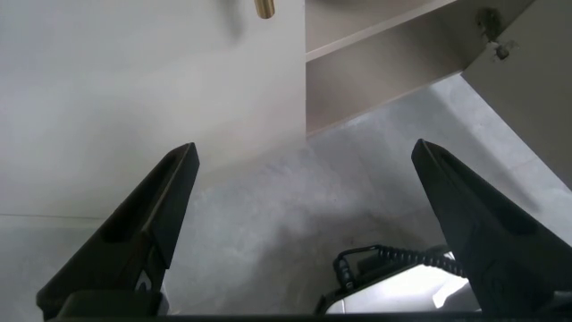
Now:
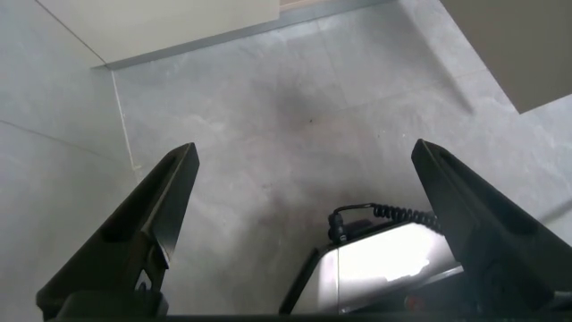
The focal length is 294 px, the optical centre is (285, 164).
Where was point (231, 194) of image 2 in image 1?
[231, 244]
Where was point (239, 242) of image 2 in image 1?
[243, 292]
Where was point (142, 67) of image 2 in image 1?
hidden
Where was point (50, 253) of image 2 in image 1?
out of view
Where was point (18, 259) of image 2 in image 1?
out of view
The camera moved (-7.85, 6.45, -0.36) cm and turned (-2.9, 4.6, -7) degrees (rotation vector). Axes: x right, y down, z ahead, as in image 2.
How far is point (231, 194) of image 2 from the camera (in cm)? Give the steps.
In image 1: (231, 244)
Lens distortion: small
Without the rotation = (231, 244) rotated by (2.9, -4.6, 7) degrees = (198, 221)
Shift in x = 198 − 231 = -33 px
Pixels from centre = 198 − 285 = -87 px
Depth = (focal length × move right − pixels from centre × move ahead) / shift = (294 × (-7.85) − (-87) × (-0.36)) / (-33) = (-2307.9 − 31.32) / (-33) = -2339.22 / (-33) = 70.9 cm
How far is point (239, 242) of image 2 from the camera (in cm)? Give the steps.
In image 1: (243, 292)
Lens distortion: small
Without the rotation = (243, 292) rotated by (2.9, -4.6, 7) degrees = (205, 269)
Shift in x = 205 − 239 = -34 px
Pixels from centre = 205 − 285 = -80 px
Depth = (focal length × move right − pixels from centre × move ahead) / shift = (294 × (-7.85) − (-80) × (-0.36)) / (-34) = (-2307.9 − 28.8) / (-34) = -2336.7 / (-34) = 68.7 cm
